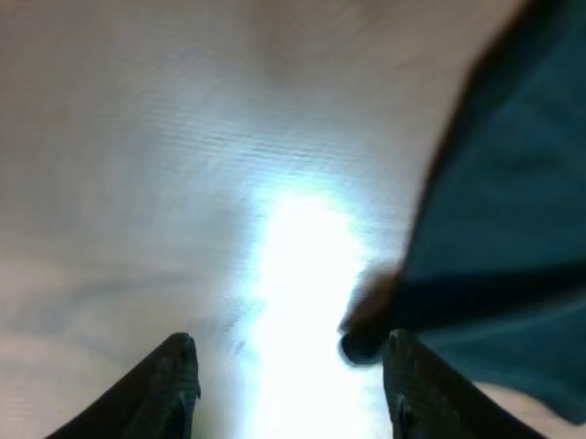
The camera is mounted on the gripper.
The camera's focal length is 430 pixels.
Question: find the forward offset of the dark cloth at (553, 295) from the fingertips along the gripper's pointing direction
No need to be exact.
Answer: Approximately 10cm.

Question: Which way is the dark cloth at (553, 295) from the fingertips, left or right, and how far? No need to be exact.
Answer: 14cm right.

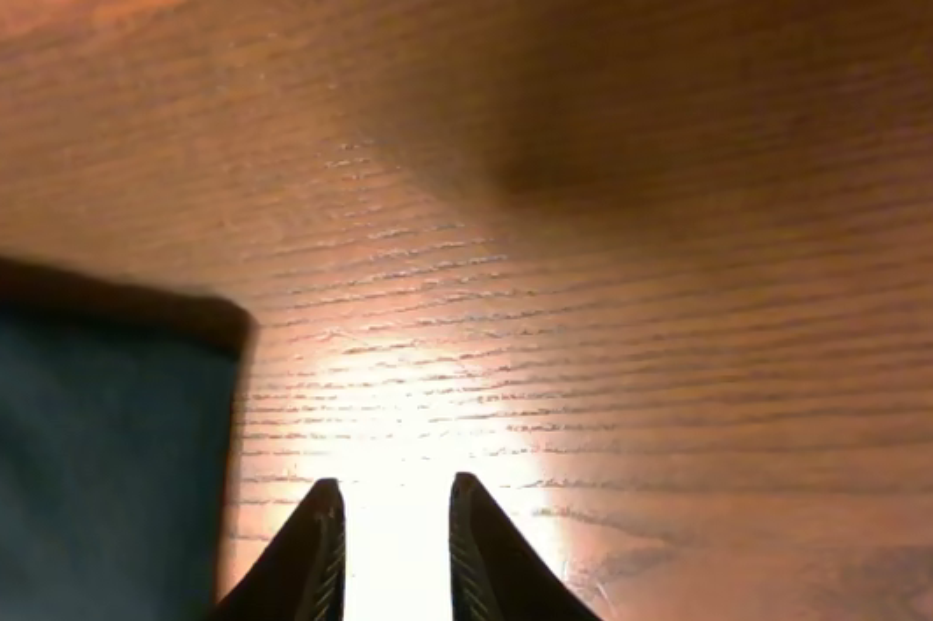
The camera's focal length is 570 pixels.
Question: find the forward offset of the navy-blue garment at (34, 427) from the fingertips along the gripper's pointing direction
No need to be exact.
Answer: Approximately 9cm.

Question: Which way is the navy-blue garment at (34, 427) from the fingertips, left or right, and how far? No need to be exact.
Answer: 13cm left.

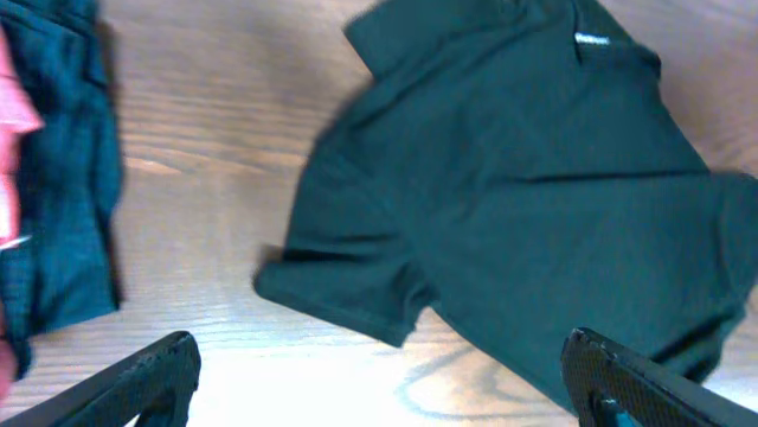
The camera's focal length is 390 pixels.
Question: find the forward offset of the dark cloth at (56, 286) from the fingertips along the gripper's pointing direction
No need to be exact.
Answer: Approximately 16cm.

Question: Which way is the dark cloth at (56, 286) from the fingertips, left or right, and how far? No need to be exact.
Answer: 24cm left.

